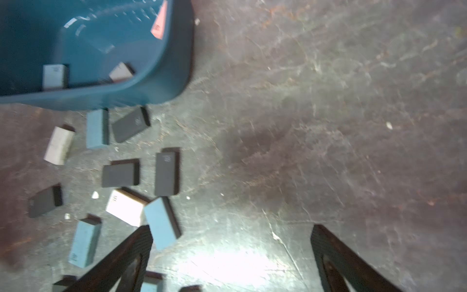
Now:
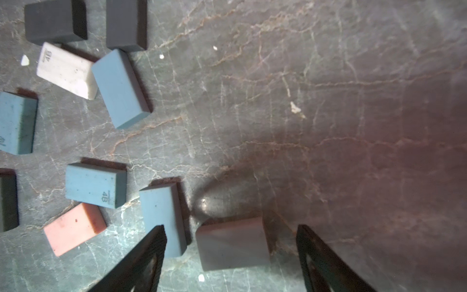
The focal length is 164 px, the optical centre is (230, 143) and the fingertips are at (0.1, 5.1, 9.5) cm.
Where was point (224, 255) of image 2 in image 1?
out of view
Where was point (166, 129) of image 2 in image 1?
[190, 248]
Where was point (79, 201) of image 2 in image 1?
out of view
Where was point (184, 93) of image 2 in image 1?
[203, 223]
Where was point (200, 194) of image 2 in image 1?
out of view
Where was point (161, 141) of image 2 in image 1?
[187, 257]
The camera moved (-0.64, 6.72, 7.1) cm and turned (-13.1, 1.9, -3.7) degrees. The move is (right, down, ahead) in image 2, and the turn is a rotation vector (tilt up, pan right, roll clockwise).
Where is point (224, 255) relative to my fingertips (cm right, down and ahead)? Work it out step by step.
In image 1: out of view, so can't triangulate
Estimated depth ~ 10.3 cm
Right of the camera ~ -0.4 cm
Down from the camera ~ 6.6 cm
From the fingertips = (right, down, depth) - fingertips = (-0.4, 6.6, 10.3) - (0.1, 5.1, 9.5) = (-0.5, 1.5, 0.8) cm
Would the fingertips close on that exact spot? maybe
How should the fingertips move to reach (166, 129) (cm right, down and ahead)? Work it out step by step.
In image 1: (190, 248)
Lens distortion: small, but non-square pixels can throw off triangulation
Estimated depth ~ 11.6 cm
Right of the camera = (x - centre x) * depth / focal length = (166 - 230) * 11.6 / 164 = -4.5 cm
Down from the camera = (y - centre y) * depth / focal length = (129 - 143) * 11.6 / 164 = -1.0 cm
From the fingertips = (right, down, depth) - fingertips = (-4.5, -1.0, 11.6) - (0.1, 5.1, 9.5) = (-4.6, -6.1, 2.1) cm
Would the fingertips close on that exact spot? no
